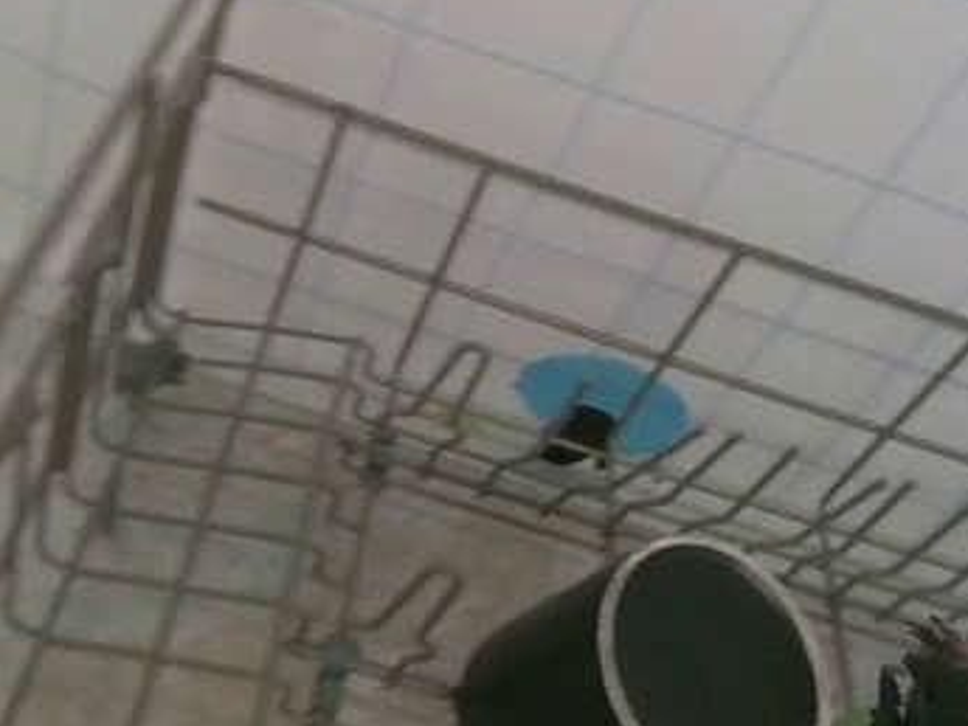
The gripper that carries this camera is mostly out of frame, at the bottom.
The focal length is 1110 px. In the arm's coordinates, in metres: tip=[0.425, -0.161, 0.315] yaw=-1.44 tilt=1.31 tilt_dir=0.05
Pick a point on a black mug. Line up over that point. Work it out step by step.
Black mug: at (640, 693)
Going straight down, the gripper lands: below the picture
Gap right in the picture ~ 0.136 m
Gap up in the picture ~ 0.113 m
Picture right, in the arm's axes = (cos(yaw), sin(yaw)) = (cos(-1.44), sin(-1.44)) = (0.130, -0.991)
Picture up, in the arm's axes = (-sin(yaw), cos(yaw)) = (0.991, 0.130)
Move = gap right * picture right + gap up * picture up = 0.136 * (0.130, -0.991) + 0.113 * (0.991, 0.130) = (0.130, -0.120) m
New position = tip + move = (0.425, -0.161) + (0.130, -0.120) = (0.555, -0.281) m
Distance to move = sqrt(0.130**2 + (-0.120)**2) = 0.177 m
Already lined up (within 0.02 m)? 0.177 >= 0.02, so no
